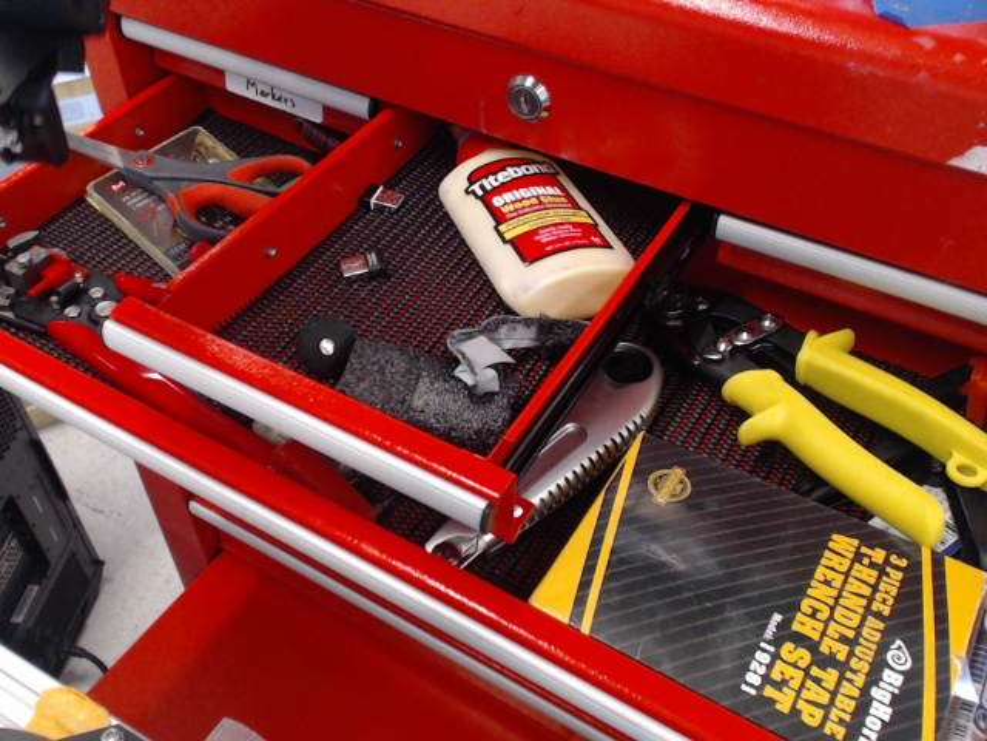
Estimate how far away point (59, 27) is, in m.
0.352
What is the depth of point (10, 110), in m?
0.354
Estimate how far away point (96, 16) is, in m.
0.351
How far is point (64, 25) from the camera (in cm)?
35.3
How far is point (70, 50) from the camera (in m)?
0.421
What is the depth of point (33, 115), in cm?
35.8
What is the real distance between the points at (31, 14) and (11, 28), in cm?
0.9
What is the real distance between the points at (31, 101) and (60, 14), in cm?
3.4
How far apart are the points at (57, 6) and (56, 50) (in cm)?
8.4
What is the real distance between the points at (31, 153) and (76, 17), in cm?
7.0
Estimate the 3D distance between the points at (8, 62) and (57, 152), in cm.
4.9
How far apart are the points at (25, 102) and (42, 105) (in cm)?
0.6
